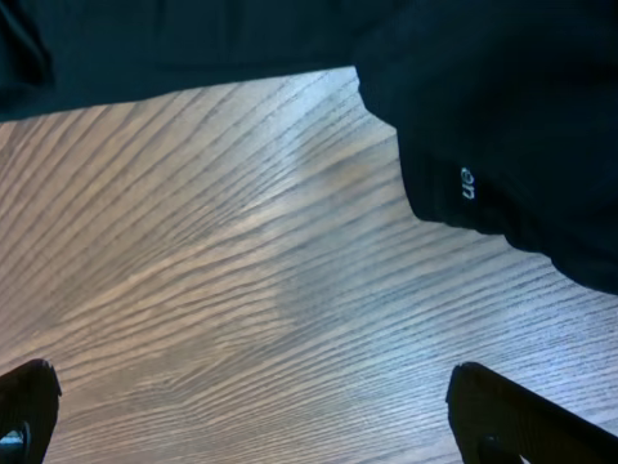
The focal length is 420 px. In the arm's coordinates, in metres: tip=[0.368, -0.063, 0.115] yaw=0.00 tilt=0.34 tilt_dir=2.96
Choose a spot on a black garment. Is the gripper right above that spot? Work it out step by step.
Black garment: pixel (515, 85)
Going straight down, the gripper lands at: (336, 215)
Gap right in the image ≈ 0.057 m
Gap up in the image ≈ 0.063 m
Image right, in the arm's axes = (cos(yaw), sin(yaw)) = (cos(0.00), sin(0.00)) = (1.000, 0.000)
Image up, in the arm's axes = (-sin(yaw), cos(yaw)) = (0.000, 1.000)
Move = gap right × image right + gap up × image up = 0.057 × (1.000, 0.000) + 0.063 × (0.000, 1.000) = (0.057, 0.063) m
Goal = tip + move = (0.368, -0.063) + (0.057, 0.063) = (0.425, 0.000) m
Length of the move = √(0.057² + 0.063²) = 0.085 m
Lined up (within 0.02 m)? 0.085 ≥ 0.02, so no
